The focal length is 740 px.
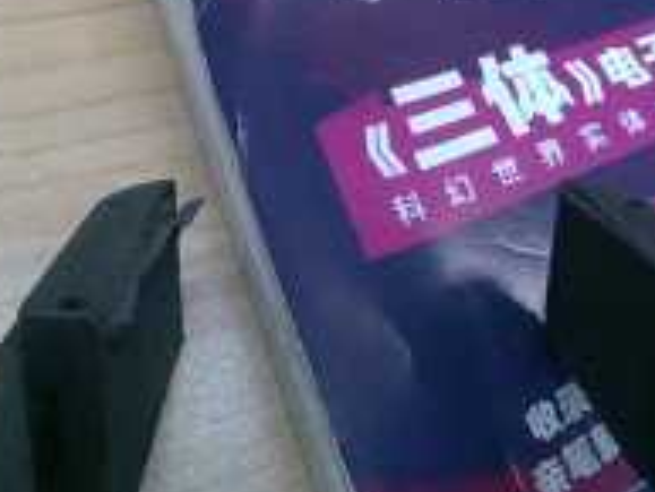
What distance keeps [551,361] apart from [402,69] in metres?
0.054

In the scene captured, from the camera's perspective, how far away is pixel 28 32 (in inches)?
4.89

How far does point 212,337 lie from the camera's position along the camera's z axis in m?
0.112

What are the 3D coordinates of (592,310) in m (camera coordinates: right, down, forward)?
(0.029, 0.007, 0.084)

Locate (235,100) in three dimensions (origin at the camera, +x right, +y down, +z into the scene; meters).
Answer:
(-0.014, -0.022, 0.108)

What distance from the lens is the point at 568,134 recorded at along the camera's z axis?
0.124m

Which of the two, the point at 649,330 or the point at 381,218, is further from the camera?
the point at 381,218

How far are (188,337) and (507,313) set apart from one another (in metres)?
0.047

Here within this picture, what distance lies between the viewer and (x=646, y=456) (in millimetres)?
74

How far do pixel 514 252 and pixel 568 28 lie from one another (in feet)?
0.195

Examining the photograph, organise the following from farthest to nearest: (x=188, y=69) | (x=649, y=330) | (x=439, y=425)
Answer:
(x=188, y=69), (x=439, y=425), (x=649, y=330)

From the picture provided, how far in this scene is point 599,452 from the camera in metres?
0.100

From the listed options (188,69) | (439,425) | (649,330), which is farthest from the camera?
(188,69)

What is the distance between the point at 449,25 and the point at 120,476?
0.093m

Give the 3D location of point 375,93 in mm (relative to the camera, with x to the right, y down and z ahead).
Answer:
(7, -25, 117)

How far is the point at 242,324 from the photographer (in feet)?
0.375

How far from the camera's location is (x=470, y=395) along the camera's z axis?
101 millimetres

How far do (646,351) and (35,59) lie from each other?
4.10 inches

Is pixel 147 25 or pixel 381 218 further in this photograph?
pixel 147 25

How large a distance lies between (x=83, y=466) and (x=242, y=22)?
2.62 inches

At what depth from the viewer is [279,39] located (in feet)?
0.369

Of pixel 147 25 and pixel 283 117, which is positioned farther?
pixel 147 25

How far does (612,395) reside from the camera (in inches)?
3.20
